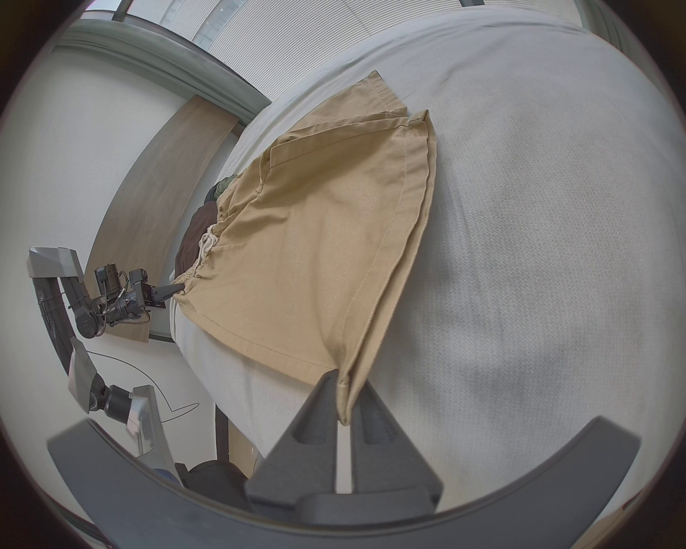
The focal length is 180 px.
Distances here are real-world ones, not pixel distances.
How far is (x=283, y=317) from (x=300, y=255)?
66mm

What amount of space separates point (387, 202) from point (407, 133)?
7.6 centimetres

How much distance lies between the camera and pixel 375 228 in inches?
5.68

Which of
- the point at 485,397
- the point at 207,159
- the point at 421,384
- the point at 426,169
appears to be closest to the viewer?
the point at 485,397

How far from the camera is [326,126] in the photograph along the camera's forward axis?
172 millimetres

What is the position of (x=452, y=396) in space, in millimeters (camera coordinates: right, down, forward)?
(63, 69, 84)

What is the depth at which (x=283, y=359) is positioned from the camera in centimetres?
15.2

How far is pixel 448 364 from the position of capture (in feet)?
0.30

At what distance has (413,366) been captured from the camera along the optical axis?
10.4 cm

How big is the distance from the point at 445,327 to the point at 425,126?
168 millimetres

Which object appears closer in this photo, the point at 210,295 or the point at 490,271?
the point at 490,271

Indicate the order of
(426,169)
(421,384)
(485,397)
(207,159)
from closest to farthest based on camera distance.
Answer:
(485,397) < (421,384) < (426,169) < (207,159)

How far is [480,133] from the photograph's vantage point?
0.359 ft

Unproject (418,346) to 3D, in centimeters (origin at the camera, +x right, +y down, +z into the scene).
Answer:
(4.7, 4.4, 10.6)

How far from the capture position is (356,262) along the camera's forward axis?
14.5 centimetres

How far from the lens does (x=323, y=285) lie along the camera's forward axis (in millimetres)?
158

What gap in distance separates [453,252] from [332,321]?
98 mm

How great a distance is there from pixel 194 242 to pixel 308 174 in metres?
0.46

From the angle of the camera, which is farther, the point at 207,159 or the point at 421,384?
the point at 207,159

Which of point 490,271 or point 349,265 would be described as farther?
point 349,265

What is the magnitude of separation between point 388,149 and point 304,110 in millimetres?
400

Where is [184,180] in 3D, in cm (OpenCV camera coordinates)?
(-87.7, -52.5, 76.1)

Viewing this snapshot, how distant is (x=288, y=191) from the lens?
0.22 metres
